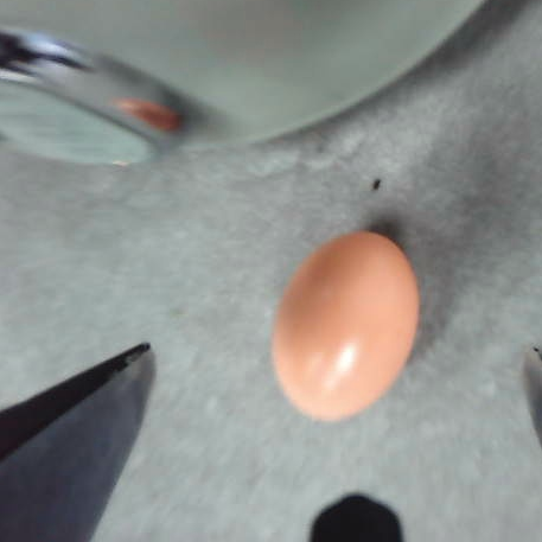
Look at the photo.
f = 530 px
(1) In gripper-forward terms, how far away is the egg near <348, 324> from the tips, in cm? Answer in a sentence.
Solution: For the fingertips to be even with the egg near <348, 324>, the arm must advance 1.6 cm.
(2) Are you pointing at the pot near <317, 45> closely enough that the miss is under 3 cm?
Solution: No
